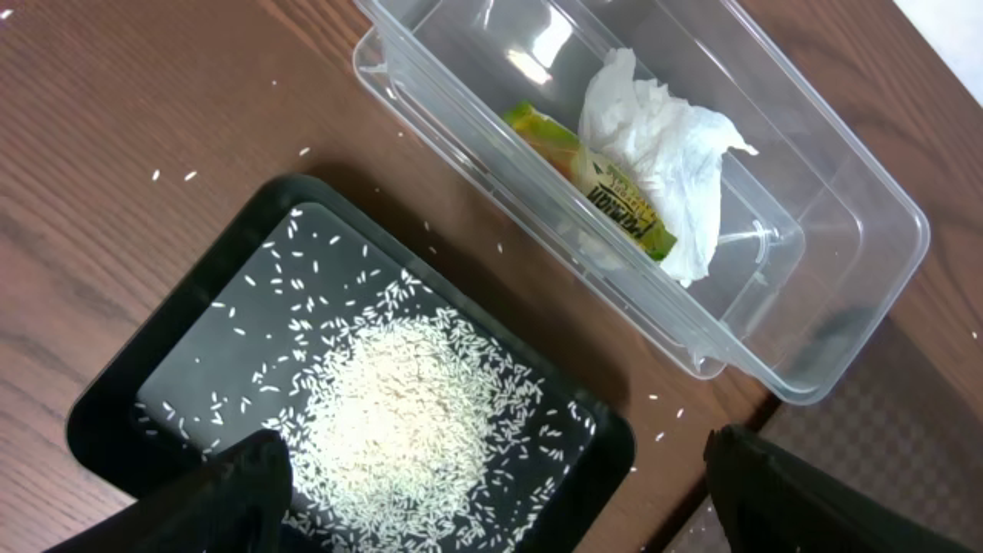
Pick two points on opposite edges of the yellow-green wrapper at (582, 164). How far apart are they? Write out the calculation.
Actual size ≈ 13.0 cm
Endpoints: (520, 105), (670, 246)
Apparent size = √((670 − 520)² + (246 − 105)²) = 206 px
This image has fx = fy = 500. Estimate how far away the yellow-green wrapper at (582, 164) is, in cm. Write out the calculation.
Distance from the camera = focal length × actual size ÷ apparent size = 500 × 13.0 ÷ 206 = 31.6 cm
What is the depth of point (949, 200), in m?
0.411
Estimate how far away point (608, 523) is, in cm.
34.8
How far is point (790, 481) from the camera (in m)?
0.069
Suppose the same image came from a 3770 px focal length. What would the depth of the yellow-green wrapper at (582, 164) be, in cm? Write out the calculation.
Distance from the camera = focal length × actual size ÷ apparent size = 3770 × 13.0 ÷ 206 = 237.9 cm
